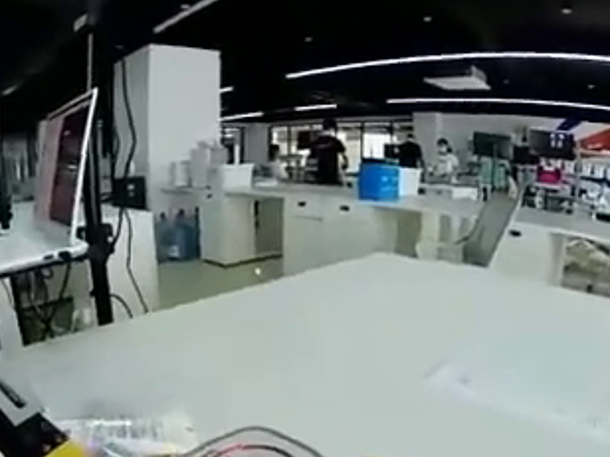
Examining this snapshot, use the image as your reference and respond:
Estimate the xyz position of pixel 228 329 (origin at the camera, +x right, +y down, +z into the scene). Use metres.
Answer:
(-0.115, 0.152, 0.610)

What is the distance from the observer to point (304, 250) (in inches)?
126.43

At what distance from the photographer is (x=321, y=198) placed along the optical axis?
3034 mm

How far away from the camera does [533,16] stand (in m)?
3.137

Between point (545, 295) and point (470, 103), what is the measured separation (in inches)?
206.92

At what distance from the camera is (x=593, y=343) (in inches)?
21.30

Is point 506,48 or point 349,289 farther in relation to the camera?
point 506,48

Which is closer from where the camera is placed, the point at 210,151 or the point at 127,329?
the point at 127,329

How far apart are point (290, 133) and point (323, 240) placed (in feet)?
9.035

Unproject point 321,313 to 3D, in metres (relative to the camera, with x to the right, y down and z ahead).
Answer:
(0.029, 0.142, 0.688)

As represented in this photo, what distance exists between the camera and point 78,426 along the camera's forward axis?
296 mm

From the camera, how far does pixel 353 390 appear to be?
438mm

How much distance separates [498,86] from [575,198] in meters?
1.882

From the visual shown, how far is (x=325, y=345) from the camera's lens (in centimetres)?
56.3

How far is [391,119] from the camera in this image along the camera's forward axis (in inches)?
217.89

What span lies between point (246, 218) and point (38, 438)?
380.4 centimetres

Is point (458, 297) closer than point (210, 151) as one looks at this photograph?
Yes

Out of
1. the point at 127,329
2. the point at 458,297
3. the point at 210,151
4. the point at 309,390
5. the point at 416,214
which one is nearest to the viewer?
the point at 309,390

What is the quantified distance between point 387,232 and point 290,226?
816mm

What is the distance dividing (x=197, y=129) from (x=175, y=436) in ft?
14.713

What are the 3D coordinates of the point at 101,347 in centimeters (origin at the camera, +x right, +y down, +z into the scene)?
(-28.4, 16.2, 51.9)

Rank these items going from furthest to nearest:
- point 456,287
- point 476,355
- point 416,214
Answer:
point 416,214 → point 456,287 → point 476,355

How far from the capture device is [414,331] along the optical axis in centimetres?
60.7
